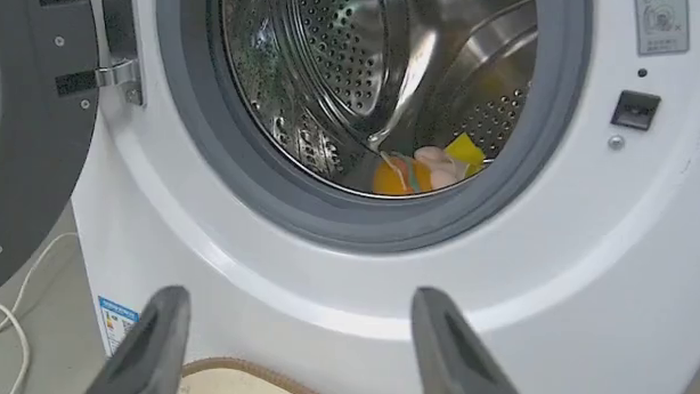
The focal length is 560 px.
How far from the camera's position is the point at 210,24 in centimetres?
51.6

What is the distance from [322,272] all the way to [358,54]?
0.416 meters

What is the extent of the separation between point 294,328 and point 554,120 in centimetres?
30.6

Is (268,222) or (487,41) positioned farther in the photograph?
(487,41)

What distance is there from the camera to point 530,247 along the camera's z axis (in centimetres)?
43.8

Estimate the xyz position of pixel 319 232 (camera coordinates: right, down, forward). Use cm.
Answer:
(-2.9, 3.3, 51.8)

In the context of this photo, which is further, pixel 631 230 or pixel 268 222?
pixel 268 222

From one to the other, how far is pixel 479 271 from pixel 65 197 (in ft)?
1.241

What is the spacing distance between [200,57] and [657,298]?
0.414 metres

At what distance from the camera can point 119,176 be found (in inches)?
22.50

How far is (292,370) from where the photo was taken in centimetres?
58.1

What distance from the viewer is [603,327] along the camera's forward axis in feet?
1.377

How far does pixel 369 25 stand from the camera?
0.820m

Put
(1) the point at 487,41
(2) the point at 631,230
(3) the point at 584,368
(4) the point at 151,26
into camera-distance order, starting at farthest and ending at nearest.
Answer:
(1) the point at 487,41 → (4) the point at 151,26 → (3) the point at 584,368 → (2) the point at 631,230

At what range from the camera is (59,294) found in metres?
0.905

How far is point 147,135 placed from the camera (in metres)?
0.553

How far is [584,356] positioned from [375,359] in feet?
0.592

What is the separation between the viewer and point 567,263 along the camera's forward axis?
1.408ft

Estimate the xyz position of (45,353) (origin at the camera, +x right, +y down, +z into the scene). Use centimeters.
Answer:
(-46.2, 23.3, 77.7)

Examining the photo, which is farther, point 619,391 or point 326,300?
point 326,300

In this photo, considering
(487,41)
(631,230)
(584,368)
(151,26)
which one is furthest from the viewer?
(487,41)

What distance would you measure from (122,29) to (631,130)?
1.352 feet

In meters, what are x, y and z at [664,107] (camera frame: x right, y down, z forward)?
(0.190, -0.053, 0.369)
